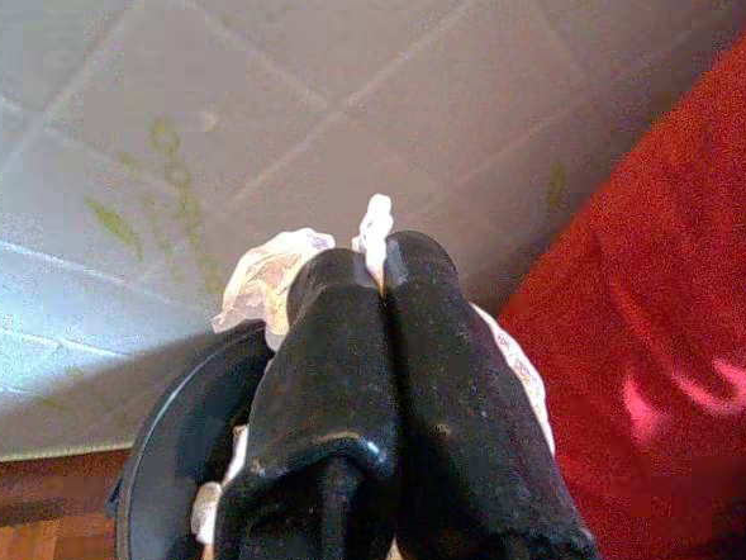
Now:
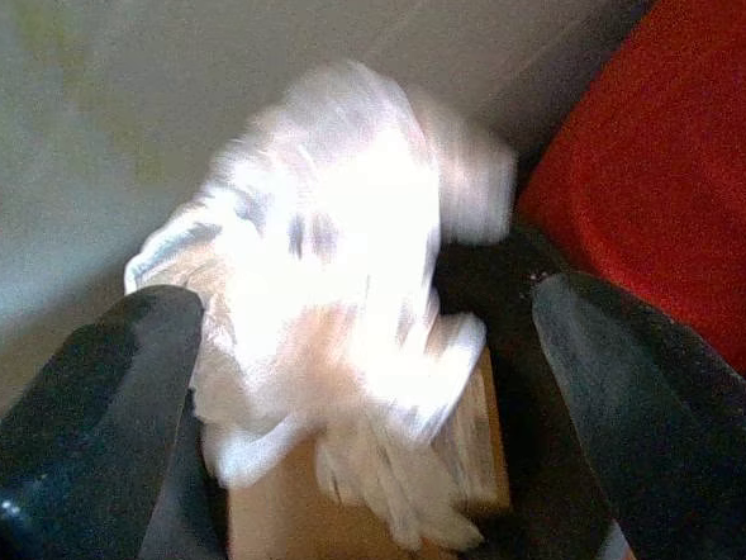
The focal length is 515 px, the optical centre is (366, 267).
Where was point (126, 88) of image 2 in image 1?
[228, 236]
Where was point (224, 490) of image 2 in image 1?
[200, 546]
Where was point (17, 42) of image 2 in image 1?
[185, 207]
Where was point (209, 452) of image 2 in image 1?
[198, 511]
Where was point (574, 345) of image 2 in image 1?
on the gripper
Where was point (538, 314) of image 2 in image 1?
on the gripper
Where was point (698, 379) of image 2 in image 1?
on the gripper
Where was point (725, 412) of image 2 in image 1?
on the gripper
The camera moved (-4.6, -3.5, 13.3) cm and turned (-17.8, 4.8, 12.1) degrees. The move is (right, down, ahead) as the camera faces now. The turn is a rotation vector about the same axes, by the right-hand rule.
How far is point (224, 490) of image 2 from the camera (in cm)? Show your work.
In image 1: (200, 546)
Lens distortion: small
Without the rotation = (200, 546) rotated by (17.8, -4.8, -12.1) degrees = (215, 398)
Shift in y = 398 − 490 = -92 px
Pixels from centre = 398 − 267 = 131 px
Depth = (focal length × move down − pixels from centre × move ahead) / shift = (515 × (-3.5) − 131 × 13.3) / (-92) = (-1802.5 − 1742.3) / (-92) = -3544.8 / (-92) = 38.5 cm
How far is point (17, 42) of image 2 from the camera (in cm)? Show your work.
In image 1: (185, 207)
Lens distortion: small
Without the rotation = (185, 207) rotated by (17.8, -4.8, -12.1) degrees = (90, 80)
Shift in x = 90 − 17 = 73 px
Pixels from centre = 90 − 366 = -276 px
Depth = (focal length × move right − pixels from centre × move ahead) / shift = (515 × (-4.6) − (-276) × 13.3) / 73 = (-2369 − (-3670.8)) / 73 = 1301.8 / 73 = 17.8 cm
